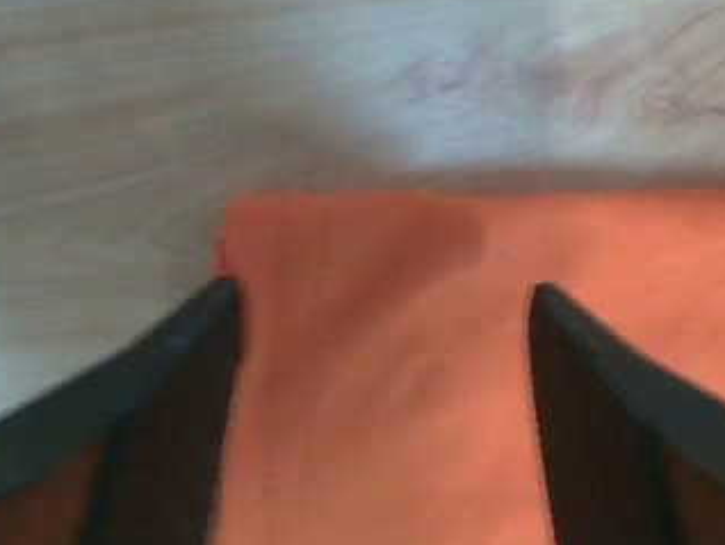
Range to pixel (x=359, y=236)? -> I'd estimate 0.161 meters.
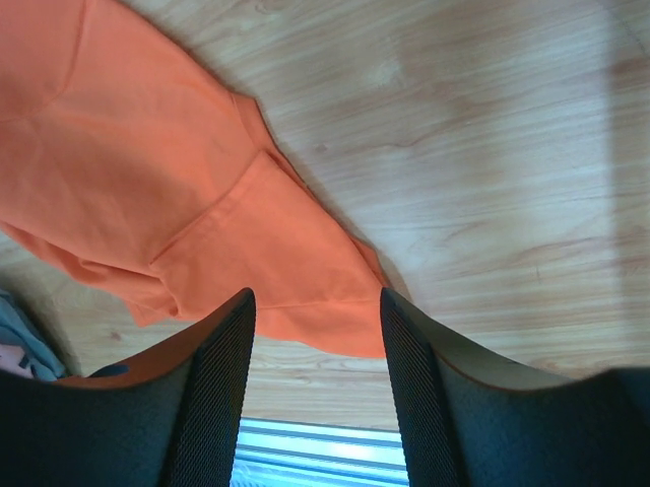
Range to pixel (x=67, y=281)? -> I'd estimate 0.473 meters.
